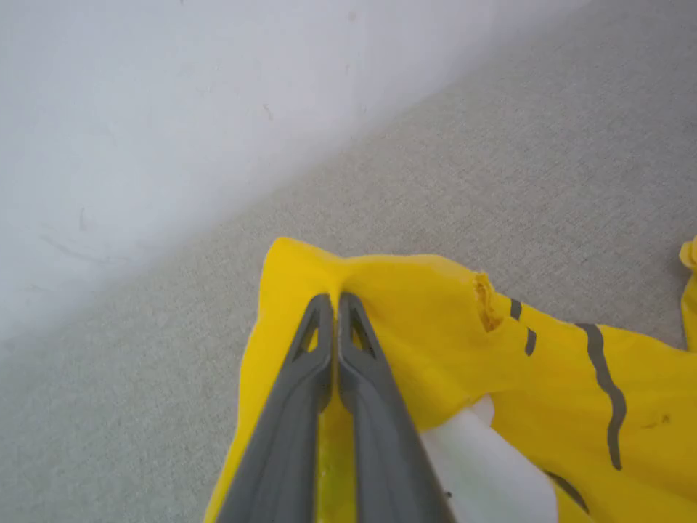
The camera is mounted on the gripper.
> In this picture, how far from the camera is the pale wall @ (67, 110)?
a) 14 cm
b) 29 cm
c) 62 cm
b) 29 cm
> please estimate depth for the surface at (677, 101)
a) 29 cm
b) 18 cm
a) 29 cm
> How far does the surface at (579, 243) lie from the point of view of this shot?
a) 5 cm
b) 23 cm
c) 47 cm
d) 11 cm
b) 23 cm
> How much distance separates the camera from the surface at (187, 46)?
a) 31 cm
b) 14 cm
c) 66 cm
a) 31 cm
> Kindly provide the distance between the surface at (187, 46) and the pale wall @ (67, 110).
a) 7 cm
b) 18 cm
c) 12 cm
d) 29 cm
c) 12 cm
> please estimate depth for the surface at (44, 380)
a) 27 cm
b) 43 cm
a) 27 cm
